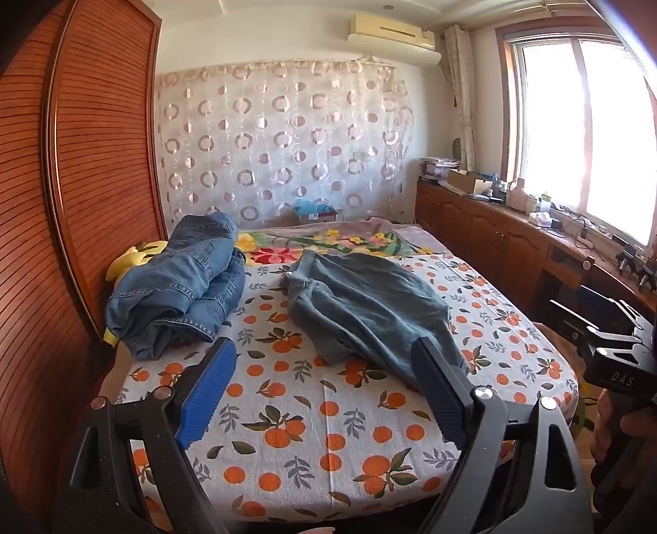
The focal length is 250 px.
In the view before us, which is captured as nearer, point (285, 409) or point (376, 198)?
point (285, 409)

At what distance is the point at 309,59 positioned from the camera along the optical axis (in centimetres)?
149.4

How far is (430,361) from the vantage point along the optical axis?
8.7 cm

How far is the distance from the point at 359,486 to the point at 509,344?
1.034 feet

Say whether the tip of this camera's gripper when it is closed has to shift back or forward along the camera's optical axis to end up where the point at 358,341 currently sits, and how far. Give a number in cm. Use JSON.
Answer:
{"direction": "forward", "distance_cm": 16.8}

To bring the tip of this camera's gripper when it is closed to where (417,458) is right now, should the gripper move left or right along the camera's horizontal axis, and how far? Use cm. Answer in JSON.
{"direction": "right", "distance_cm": 9.3}

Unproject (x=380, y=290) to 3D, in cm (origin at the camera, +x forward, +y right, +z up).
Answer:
(44.1, 10.2, -2.4)

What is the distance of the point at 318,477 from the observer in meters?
0.18

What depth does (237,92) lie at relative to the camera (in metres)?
1.53

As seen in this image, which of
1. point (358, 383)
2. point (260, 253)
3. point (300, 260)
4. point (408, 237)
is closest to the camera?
point (358, 383)

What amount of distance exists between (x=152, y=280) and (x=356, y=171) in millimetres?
2025

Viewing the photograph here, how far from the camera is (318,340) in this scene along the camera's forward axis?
12.80 inches

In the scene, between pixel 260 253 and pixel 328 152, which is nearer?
pixel 260 253

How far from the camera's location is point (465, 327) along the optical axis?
36.1cm

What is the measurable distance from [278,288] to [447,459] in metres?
0.38

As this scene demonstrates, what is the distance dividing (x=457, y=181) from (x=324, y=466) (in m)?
2.03

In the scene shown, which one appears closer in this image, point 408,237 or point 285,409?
point 285,409

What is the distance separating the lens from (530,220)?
3.613 feet

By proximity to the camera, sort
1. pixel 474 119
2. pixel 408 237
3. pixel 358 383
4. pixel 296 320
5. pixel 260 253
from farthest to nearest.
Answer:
pixel 474 119
pixel 408 237
pixel 260 253
pixel 296 320
pixel 358 383

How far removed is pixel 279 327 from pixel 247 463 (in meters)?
0.21

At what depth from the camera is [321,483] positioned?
0.570ft

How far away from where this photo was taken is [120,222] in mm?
743

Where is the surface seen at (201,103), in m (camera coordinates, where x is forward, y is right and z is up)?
(1.509, -0.966, 1.377)

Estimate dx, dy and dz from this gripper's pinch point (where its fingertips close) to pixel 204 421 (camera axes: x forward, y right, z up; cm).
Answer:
(-5.8, -4.2, -1.7)

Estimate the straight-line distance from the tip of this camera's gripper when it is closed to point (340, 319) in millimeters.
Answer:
207

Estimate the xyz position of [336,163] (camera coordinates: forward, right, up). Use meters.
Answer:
(1.984, 0.118, 0.946)

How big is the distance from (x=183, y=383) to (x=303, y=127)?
2.12 m
